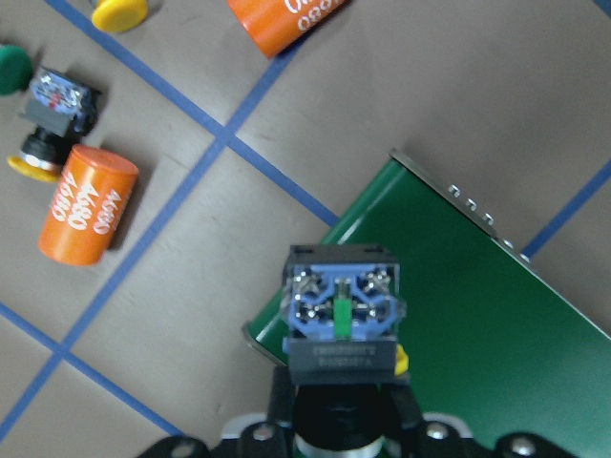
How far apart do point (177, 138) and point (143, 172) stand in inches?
1.52

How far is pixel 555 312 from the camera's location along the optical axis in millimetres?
279

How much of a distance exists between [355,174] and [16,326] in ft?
1.045

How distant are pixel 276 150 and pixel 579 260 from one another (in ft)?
0.825

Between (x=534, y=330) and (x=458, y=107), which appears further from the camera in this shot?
(x=458, y=107)

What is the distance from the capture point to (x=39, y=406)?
0.397 m

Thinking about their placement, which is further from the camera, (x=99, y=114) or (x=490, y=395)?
(x=99, y=114)

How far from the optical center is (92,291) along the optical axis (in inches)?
14.58

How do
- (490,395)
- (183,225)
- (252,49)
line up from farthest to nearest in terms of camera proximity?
(183,225)
(252,49)
(490,395)

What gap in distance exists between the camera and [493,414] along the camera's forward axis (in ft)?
0.974

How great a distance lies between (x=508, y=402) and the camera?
0.294 metres

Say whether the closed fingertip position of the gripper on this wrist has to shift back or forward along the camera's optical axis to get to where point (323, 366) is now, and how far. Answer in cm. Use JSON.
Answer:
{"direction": "back", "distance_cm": 2.3}

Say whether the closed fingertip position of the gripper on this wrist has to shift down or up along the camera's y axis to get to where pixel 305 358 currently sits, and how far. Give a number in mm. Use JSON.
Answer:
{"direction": "up", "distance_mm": 18}

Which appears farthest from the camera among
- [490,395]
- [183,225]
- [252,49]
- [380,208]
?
[183,225]

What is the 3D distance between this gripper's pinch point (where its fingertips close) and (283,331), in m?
0.134

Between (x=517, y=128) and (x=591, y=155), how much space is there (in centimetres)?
5.9

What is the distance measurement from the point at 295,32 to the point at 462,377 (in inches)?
9.99

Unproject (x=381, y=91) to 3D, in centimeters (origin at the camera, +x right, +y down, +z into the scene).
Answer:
(5.3, -10.1, 32.4)

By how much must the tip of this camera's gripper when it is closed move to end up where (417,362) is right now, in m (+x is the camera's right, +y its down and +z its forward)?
(0.060, 0.030, 0.131)

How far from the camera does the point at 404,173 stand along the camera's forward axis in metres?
0.266

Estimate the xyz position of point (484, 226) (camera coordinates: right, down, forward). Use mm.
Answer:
(107, -1, 270)

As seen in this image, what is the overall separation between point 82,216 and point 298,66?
18.8 centimetres

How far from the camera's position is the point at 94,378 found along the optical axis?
0.388 meters

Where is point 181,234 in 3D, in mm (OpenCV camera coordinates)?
(-103, 4, 356)

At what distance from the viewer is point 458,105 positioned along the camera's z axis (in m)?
0.323

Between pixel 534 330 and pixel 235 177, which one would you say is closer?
pixel 534 330

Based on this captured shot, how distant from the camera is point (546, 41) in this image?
311mm
